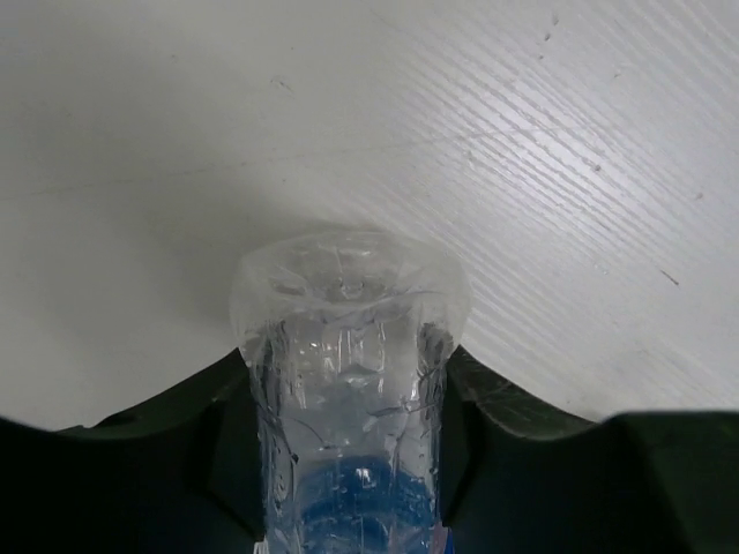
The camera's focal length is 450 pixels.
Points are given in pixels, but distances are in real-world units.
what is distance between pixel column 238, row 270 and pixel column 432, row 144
About 7.4 centimeters
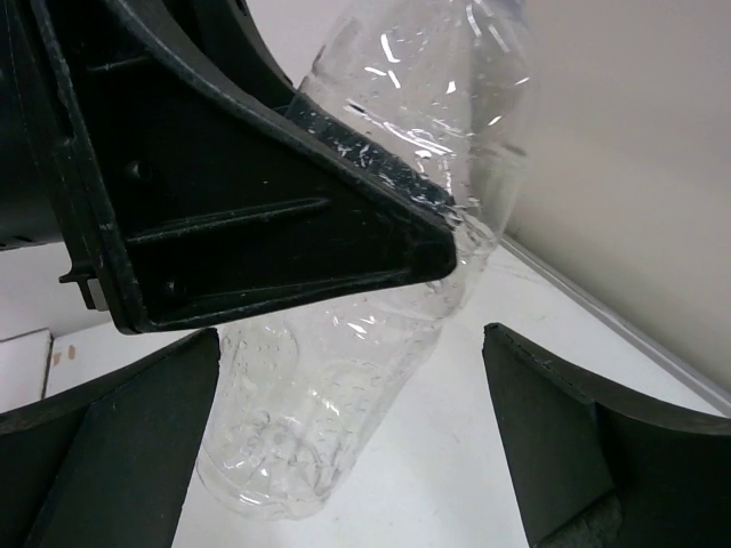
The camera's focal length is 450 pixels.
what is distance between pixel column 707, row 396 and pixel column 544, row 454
About 53.8 centimeters
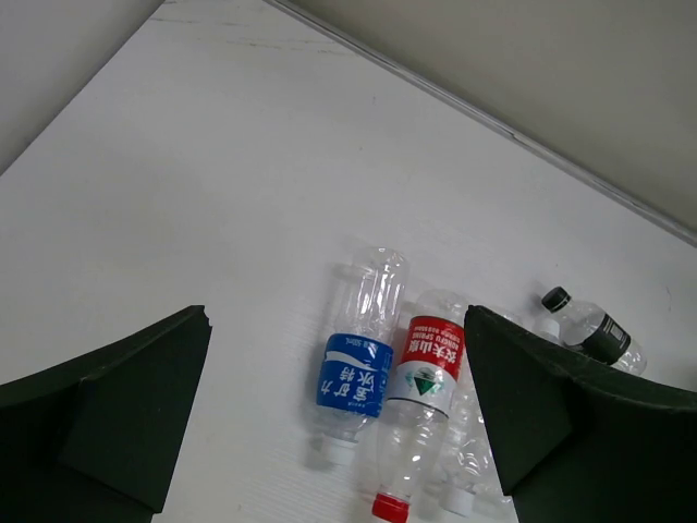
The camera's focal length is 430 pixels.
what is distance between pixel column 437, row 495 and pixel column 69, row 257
About 42.5 centimeters
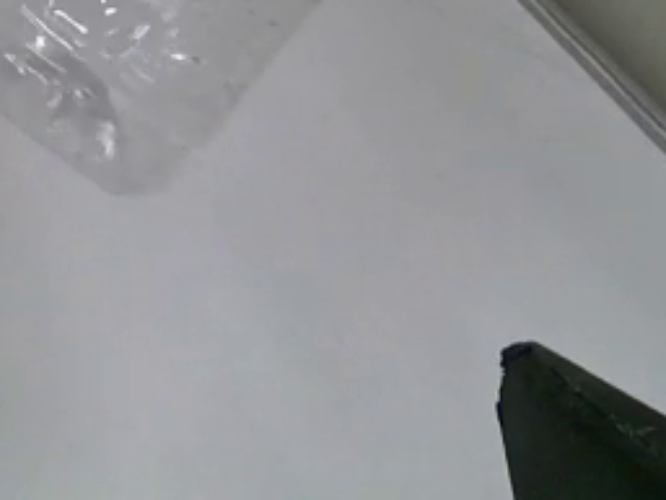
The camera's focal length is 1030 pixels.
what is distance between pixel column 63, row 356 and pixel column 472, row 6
About 43.0 centimeters
